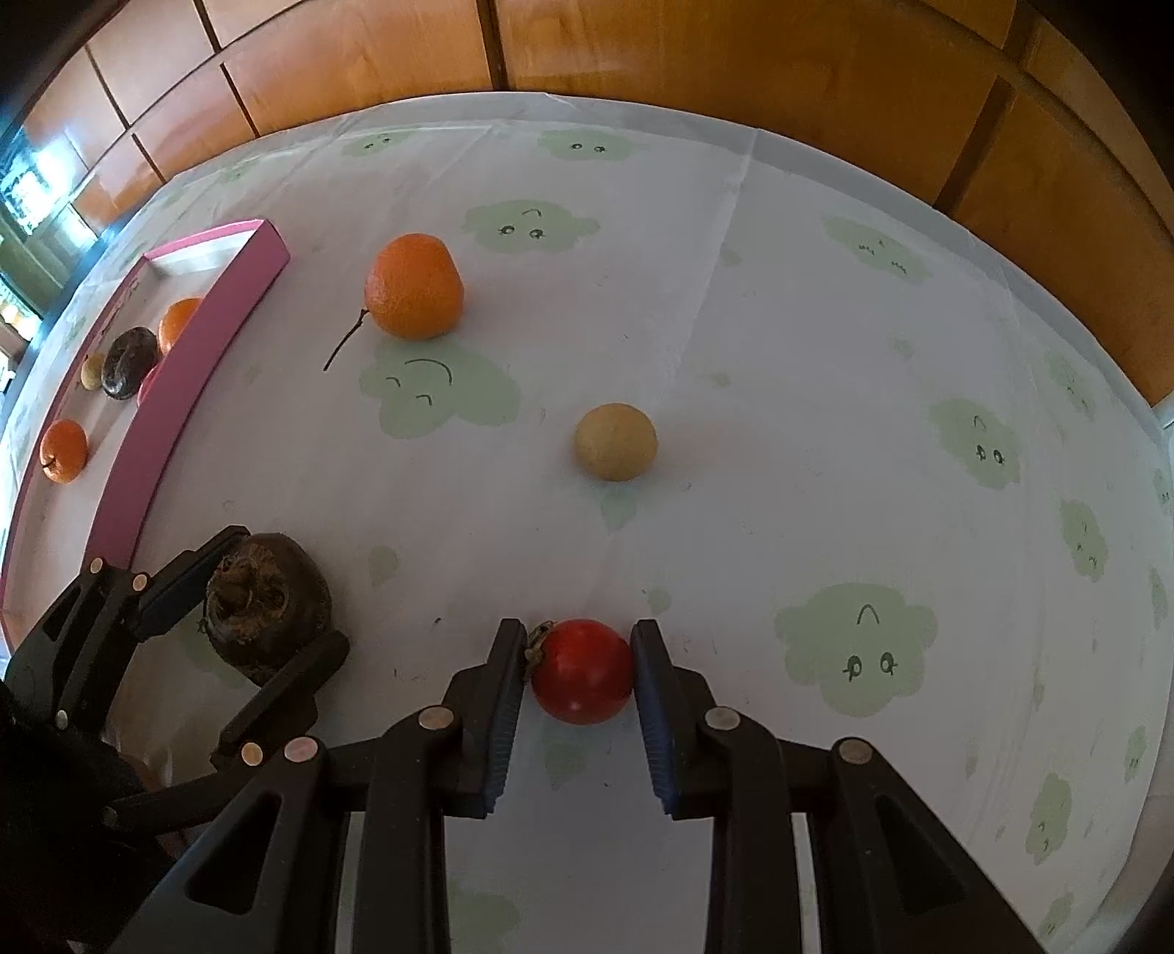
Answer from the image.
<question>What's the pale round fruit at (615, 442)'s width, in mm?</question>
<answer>26 millimeters, roughly.</answer>
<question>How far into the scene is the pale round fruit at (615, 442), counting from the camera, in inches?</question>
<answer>I'd say 5.1 inches.</answer>
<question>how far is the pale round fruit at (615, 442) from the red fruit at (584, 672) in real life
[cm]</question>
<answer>That's roughly 6.5 centimeters.</answer>
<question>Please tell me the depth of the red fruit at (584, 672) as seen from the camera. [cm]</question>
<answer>Roughly 10.8 centimeters from the viewpoint.</answer>
